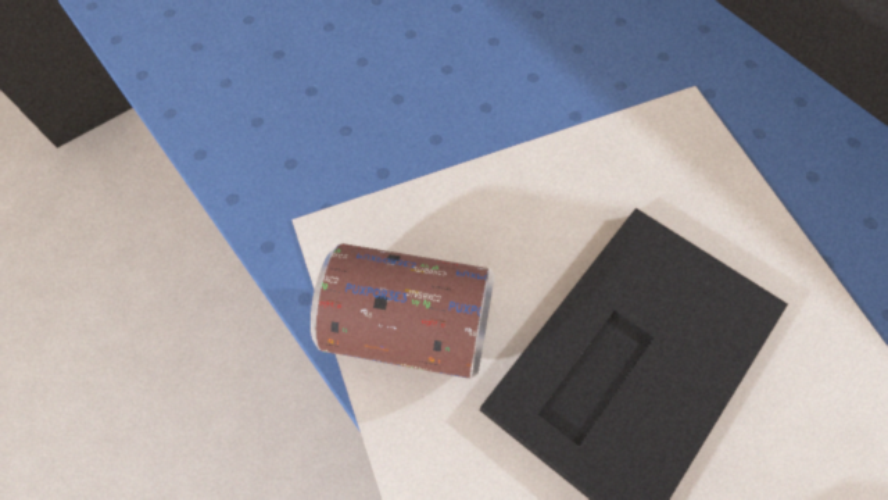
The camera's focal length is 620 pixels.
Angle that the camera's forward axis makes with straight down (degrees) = 26
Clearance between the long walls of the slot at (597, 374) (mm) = 33
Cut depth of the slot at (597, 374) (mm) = 5
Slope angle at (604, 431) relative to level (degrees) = 0
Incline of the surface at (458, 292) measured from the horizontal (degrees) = 7
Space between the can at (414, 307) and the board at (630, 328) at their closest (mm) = 16
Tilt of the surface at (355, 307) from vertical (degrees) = 64
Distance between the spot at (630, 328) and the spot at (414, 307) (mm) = 164
